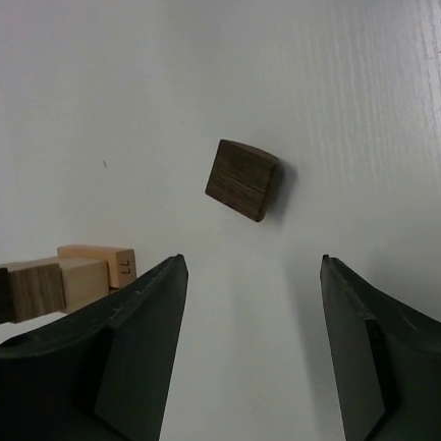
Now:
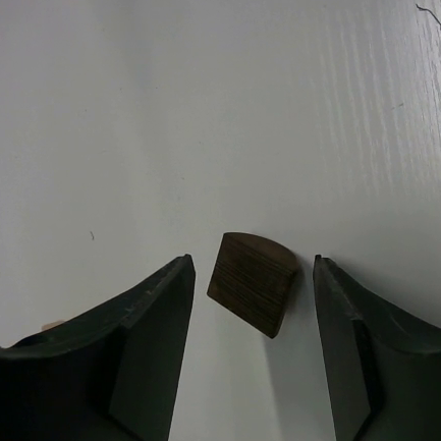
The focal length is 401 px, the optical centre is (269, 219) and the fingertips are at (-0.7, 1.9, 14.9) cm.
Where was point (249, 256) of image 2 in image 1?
[240, 155]
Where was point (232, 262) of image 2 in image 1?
[227, 161]
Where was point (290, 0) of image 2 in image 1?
out of view
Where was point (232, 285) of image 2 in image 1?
[226, 181]
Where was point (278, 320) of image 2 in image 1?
[262, 207]
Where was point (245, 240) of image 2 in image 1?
[238, 145]
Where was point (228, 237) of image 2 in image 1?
[224, 142]
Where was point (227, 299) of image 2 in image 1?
[221, 194]
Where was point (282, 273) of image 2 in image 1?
[267, 166]
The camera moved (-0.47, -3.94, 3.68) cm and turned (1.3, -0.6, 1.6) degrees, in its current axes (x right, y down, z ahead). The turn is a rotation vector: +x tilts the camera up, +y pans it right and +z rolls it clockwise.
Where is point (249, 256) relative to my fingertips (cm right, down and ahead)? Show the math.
Match in image 1: (240, 155)
Lens distortion: small
Without the rotation = (240, 155) rotated by (-1.3, 0.6, -1.6) degrees = (243, 165)
Disparity in y = 165 − 256 = -91 px
Pixels from centre = 165 − 219 = -54 px
Depth = (focal length × move down − pixels from centre × move ahead) / disparity = (401 × (-3.94) − (-54) × 3.68) / (-91) = (-1579.94 − (-198.72)) / (-91) = -1381.22 / (-91) = 15.2 cm
Right of the camera = (x − centre x) × depth / focal length = (249 − 269) × 15.2 / 401 = -0.8 cm
Down from the camera = (y − centre y) × depth / focal length = (256 − 219) × 15.2 / 401 = 1.4 cm
From the fingertips = (right, down, depth) − fingertips = (-0.8, 1.4, 15.2) − (-0.7, 1.9, 14.9) = (-0.1, -0.5, 0.3) cm
Between the fingers? maybe
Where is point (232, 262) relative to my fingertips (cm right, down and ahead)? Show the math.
Match in image 1: (227, 161)
Lens distortion: small
Without the rotation = (227, 161) rotated by (-1.3, 0.6, -1.6) degrees = (230, 171)
Disparity in y = 171 − 262 = -91 px
Pixels from centre = 171 − 219 = -48 px
Depth = (focal length × move down − pixels from centre × move ahead) / disparity = (401 × (-3.94) − (-48) × 3.68) / (-91) = (-1579.94 − (-176.64)) / (-91) = -1403.3 / (-91) = 15.4 cm
Right of the camera = (x − centre x) × depth / focal length = (232 − 269) × 15.4 / 401 = -1.4 cm
Down from the camera = (y − centre y) × depth / focal length = (262 − 219) × 15.4 / 401 = 1.7 cm
From the fingertips = (right, down, depth) − fingertips = (-1.4, 1.7, 15.4) − (-0.7, 1.9, 14.9) = (-0.7, -0.2, 0.5) cm
Between the fingers? yes
